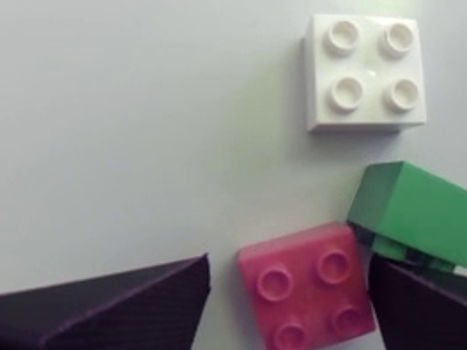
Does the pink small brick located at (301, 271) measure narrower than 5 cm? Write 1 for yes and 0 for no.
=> 1
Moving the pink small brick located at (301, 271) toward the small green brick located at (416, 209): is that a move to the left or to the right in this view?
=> right
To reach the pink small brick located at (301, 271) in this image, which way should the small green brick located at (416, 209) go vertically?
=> down
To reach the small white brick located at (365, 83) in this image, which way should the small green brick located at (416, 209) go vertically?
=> up
